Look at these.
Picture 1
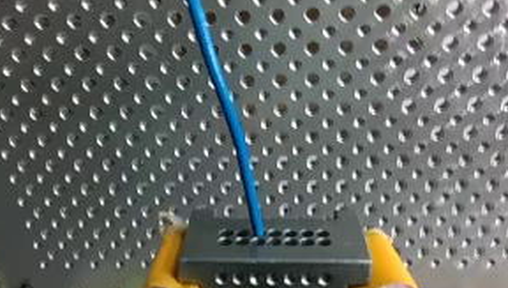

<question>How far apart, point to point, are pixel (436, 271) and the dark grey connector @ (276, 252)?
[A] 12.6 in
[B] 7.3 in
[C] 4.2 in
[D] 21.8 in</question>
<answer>[A]</answer>
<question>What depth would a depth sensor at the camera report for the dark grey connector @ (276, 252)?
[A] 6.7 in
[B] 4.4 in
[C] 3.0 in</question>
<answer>[B]</answer>
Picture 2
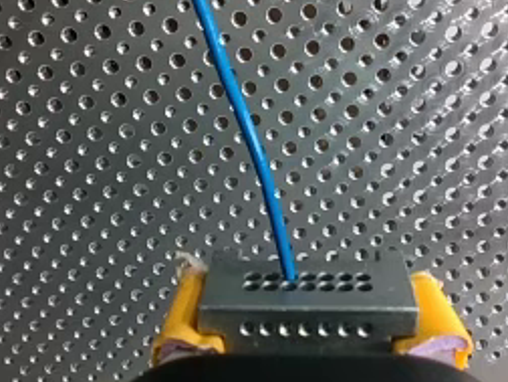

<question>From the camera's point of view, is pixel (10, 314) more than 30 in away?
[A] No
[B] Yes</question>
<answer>[A]</answer>
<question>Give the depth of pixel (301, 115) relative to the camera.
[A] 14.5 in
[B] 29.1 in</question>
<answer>[A]</answer>
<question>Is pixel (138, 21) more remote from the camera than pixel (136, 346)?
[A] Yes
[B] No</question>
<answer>[B]</answer>
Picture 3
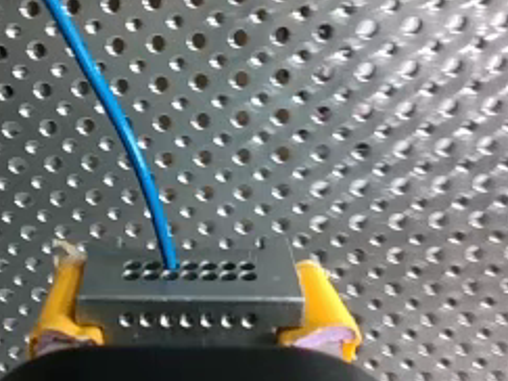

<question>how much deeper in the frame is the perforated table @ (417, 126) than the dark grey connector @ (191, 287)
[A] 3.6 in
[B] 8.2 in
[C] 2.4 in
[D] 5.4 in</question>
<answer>[B]</answer>
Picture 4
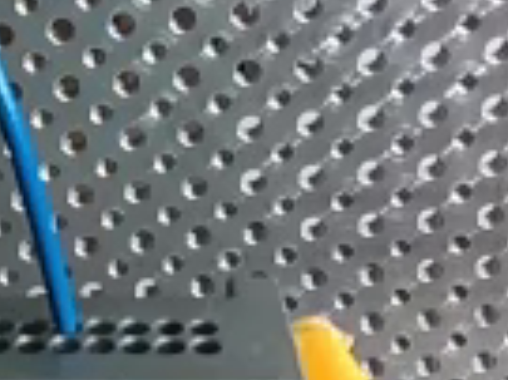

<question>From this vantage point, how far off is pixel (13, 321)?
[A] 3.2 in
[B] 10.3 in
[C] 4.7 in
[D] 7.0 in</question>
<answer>[C]</answer>
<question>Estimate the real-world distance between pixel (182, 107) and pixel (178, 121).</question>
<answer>0.2 in.</answer>
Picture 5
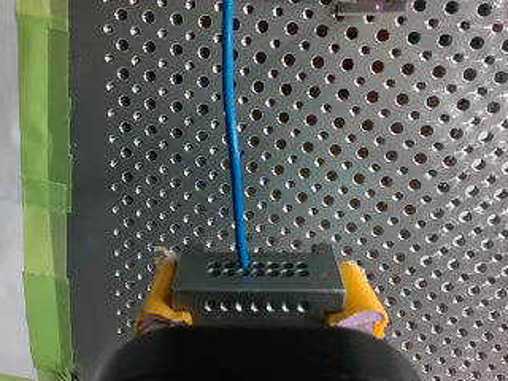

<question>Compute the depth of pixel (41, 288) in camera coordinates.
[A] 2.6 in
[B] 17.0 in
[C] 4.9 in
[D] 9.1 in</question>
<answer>[B]</answer>
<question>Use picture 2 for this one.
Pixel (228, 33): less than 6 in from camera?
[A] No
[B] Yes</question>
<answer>[A]</answer>
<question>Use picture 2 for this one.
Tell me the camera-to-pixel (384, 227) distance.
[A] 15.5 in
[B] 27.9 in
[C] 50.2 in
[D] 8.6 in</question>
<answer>[A]</answer>
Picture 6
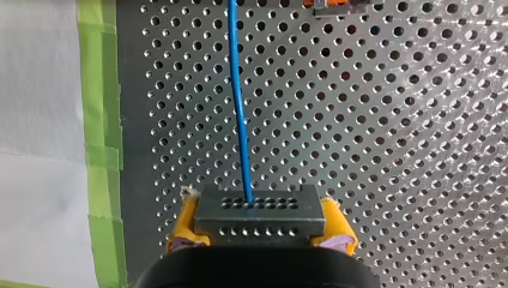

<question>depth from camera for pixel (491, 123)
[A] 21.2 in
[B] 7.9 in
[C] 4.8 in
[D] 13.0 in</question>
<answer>[D]</answer>
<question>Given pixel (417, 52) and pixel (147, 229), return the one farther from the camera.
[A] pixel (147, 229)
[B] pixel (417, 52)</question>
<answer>[A]</answer>
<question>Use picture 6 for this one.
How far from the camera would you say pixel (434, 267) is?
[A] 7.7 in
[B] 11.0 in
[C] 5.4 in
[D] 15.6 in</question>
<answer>[D]</answer>
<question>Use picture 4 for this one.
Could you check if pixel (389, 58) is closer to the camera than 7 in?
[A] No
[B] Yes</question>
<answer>[A]</answer>
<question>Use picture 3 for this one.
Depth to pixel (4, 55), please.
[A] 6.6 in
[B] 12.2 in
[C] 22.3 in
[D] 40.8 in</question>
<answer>[B]</answer>
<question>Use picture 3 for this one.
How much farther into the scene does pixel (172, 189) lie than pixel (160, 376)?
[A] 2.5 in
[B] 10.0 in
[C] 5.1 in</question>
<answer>[B]</answer>
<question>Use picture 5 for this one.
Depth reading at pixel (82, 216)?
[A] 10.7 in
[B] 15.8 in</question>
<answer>[B]</answer>
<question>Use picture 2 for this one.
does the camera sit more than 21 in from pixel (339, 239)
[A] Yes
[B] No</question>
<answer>[B]</answer>
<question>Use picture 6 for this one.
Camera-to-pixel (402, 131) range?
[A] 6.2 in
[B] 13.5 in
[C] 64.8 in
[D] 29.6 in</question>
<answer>[B]</answer>
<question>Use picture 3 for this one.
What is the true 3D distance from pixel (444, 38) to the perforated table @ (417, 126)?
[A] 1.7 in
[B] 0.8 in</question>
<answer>[A]</answer>
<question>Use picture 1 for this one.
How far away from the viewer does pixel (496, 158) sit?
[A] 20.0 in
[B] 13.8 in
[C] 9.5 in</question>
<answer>[B]</answer>
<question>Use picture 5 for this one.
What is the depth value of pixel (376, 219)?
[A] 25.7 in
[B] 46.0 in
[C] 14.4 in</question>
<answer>[C]</answer>
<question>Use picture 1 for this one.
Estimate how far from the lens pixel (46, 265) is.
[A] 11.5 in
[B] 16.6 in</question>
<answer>[B]</answer>
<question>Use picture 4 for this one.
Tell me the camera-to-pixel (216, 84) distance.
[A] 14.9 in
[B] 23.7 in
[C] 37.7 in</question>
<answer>[A]</answer>
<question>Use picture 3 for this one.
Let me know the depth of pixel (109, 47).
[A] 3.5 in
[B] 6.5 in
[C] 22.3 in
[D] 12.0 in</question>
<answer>[D]</answer>
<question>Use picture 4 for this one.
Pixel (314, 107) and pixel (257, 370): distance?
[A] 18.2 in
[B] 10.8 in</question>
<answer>[B]</answer>
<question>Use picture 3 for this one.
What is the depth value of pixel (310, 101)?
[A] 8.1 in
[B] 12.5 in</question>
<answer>[B]</answer>
